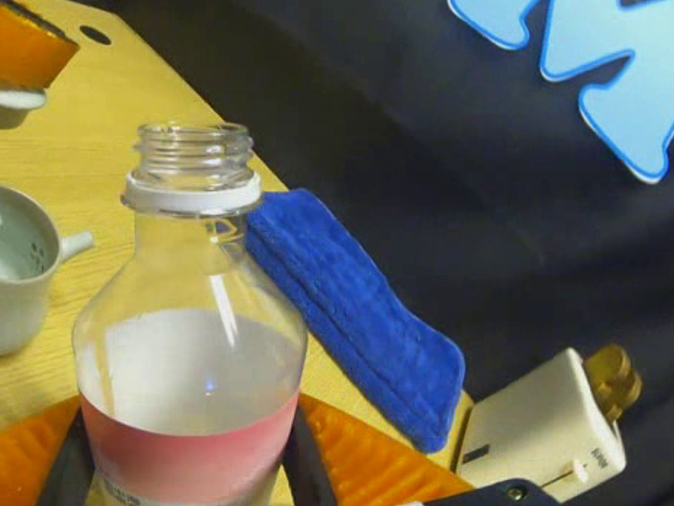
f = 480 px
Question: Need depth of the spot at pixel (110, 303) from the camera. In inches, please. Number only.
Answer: 3.9

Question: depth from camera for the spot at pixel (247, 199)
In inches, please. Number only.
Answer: 3.9

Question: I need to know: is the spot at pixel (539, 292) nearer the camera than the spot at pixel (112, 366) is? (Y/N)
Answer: N

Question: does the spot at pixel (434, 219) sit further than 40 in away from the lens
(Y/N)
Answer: N

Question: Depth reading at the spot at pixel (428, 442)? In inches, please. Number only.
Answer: 15.4

